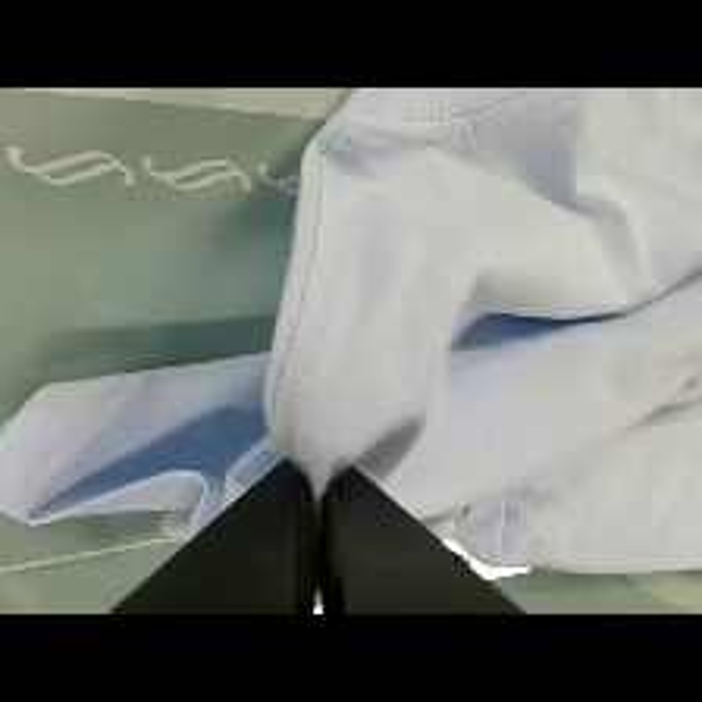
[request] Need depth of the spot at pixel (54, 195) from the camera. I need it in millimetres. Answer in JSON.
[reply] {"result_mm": 205}
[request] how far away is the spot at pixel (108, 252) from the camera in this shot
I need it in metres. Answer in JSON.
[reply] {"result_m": 0.215}
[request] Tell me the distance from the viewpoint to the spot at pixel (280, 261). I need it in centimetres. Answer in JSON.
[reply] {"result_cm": 24.0}
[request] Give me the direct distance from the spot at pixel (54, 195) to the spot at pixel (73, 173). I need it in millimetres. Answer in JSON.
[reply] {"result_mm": 8}
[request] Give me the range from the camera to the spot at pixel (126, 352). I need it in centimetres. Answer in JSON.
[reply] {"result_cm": 22.4}
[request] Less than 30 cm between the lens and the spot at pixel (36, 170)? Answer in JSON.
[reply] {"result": true}
